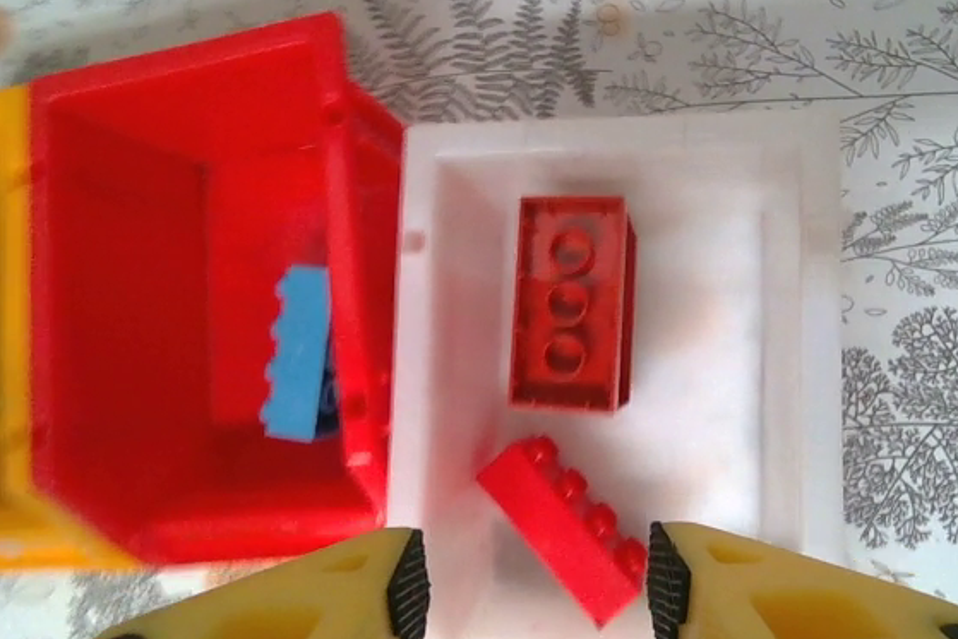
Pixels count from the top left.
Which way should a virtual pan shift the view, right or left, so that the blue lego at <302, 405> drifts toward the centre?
left

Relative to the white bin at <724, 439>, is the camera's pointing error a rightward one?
no

